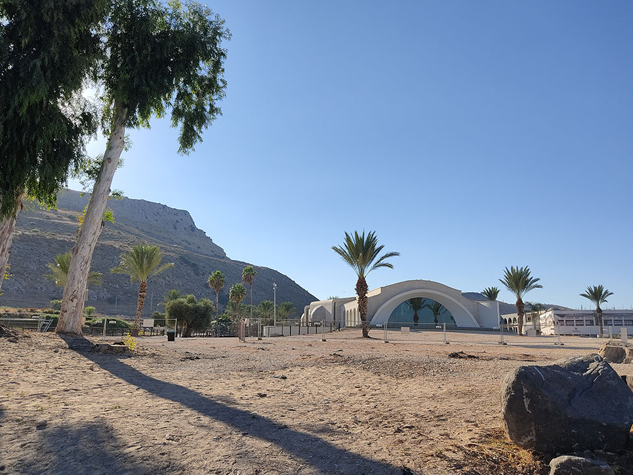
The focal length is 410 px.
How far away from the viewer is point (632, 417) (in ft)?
13.5

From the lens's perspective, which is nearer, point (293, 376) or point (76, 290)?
point (293, 376)

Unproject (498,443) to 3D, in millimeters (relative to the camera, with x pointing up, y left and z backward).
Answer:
(-2258, -2001, -4472)

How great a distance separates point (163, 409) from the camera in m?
5.77

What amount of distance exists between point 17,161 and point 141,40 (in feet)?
21.1

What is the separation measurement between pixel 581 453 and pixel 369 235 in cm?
3372

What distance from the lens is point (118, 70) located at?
13.9 metres

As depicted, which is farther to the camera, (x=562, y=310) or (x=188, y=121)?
(x=562, y=310)

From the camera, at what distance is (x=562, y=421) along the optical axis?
4.13 m

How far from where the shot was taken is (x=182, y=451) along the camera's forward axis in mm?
4054

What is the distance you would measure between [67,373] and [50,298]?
3319 inches

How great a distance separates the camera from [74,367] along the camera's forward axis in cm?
937

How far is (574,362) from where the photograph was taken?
4.84 metres

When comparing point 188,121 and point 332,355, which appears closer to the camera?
point 332,355

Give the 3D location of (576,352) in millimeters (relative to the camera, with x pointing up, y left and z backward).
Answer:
(-5576, -12604, -19743)

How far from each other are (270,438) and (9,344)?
951 cm

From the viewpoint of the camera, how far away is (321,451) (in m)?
4.23

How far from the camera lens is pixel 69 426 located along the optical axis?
183 inches

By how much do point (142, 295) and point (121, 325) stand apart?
7.28m

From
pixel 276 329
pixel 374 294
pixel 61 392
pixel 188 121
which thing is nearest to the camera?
pixel 61 392

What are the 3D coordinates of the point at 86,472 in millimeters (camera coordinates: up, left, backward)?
(-2051, 2013, -3541)

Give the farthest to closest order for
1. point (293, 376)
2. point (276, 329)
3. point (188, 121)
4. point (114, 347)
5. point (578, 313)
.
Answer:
1. point (578, 313)
2. point (276, 329)
3. point (188, 121)
4. point (114, 347)
5. point (293, 376)

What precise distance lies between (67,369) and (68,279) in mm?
5400
